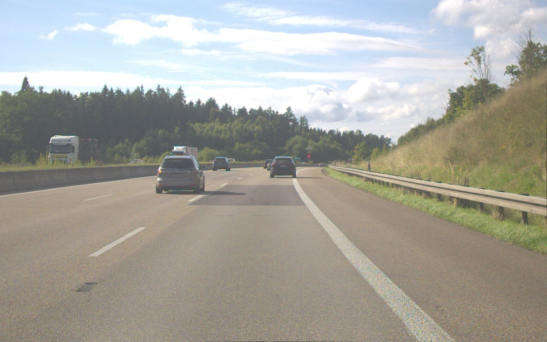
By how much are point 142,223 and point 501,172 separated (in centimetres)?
1738

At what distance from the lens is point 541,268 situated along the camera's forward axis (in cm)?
1363

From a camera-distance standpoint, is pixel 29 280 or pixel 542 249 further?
pixel 542 249

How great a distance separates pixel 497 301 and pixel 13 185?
32.9 metres

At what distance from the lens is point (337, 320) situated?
9.20 meters

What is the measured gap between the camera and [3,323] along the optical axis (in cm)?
879

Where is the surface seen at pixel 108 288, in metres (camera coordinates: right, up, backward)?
(-1.86, -1.38, -11.18)

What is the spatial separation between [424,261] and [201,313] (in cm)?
571

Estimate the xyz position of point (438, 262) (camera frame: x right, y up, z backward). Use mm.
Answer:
(2450, -1379, -14361)

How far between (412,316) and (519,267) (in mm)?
4571

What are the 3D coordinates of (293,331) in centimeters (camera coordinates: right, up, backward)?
(19, -141, -844)

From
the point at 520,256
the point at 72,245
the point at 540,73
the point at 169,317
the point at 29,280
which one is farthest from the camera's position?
the point at 540,73

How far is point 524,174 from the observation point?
31525mm

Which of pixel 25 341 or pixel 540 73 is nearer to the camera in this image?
pixel 25 341

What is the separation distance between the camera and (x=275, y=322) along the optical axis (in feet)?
30.0

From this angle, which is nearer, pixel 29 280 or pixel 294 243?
pixel 29 280

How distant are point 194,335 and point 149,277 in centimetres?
404

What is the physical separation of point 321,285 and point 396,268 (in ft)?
7.32

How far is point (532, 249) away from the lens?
634 inches

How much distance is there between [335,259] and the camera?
14653 millimetres

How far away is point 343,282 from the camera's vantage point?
39.4 feet

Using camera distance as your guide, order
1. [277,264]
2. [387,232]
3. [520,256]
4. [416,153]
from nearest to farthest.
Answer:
[277,264] < [520,256] < [387,232] < [416,153]

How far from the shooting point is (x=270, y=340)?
26.8 ft
